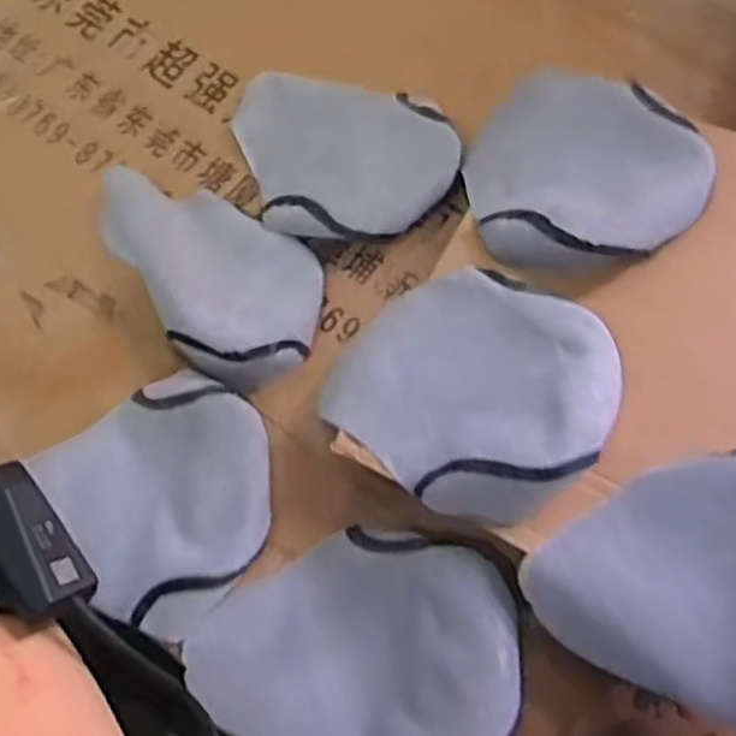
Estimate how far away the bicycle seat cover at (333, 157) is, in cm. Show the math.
Endpoints: (239, 148), (463, 148)
True size ≈ 24.3 cm
Apparent size = 463 - 239 = 224 px
Focal length ≈ 850 px
Depth = focal length · true size / apparent size = 850 · 24.3 / 224 = 92.2 cm
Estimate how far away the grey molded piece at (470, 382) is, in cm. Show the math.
Endpoints: (387, 305), (581, 473)
True size ≈ 21.6 cm
Apparent size = √((581 - 387)² + (473 - 305)²) = 257 px
Depth = focal length · true size / apparent size = 850 · 21.6 / 257 = 71.4 cm
